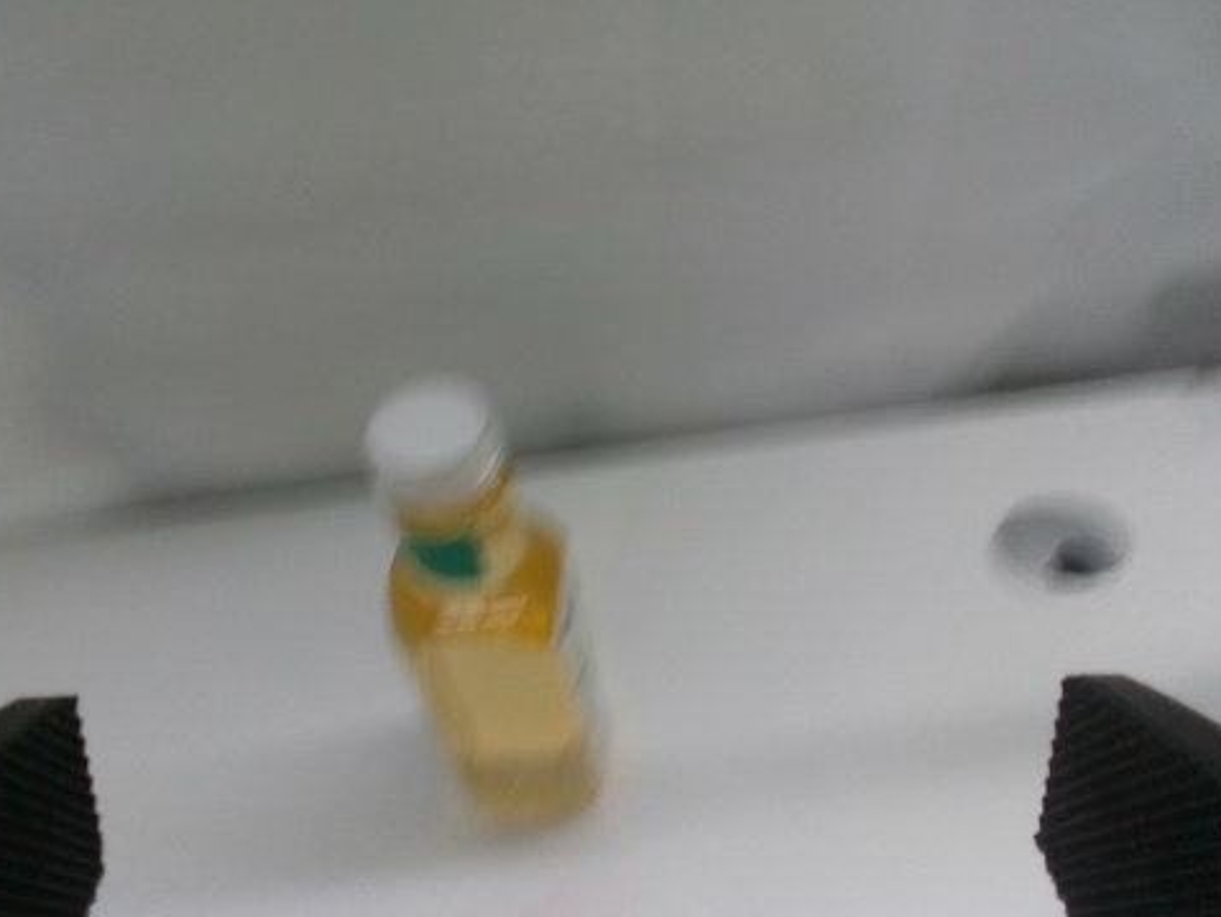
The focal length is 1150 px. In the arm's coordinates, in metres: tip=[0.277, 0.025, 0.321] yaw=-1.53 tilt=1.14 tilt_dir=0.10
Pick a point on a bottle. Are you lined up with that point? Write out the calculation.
Bottle: pixel (484, 621)
Where the gripper would land if lowered vertically: below the image
Gap right in the image: about -0.046 m
Gap up in the image: about 0.156 m
Image right, in the arm's axes = (cos(yaw), sin(yaw)) = (cos(-1.53), sin(-1.53)) = (0.041, -0.999)
Image up, in the arm's axes = (-sin(yaw), cos(yaw)) = (0.999, 0.041)
Move = gap right * image right + gap up * image up = -0.046 * (0.041, -0.999) + 0.156 * (0.999, 0.041) = (0.154, 0.052) m
New position = tip + move = (0.277, 0.025) + (0.154, 0.052) = (0.431, 0.077) m
Length of the move = sqrt(0.154^2 + 0.052^2) = 0.163 m
Lined up (within 0.02 m)? 0.163 >= 0.02, so no
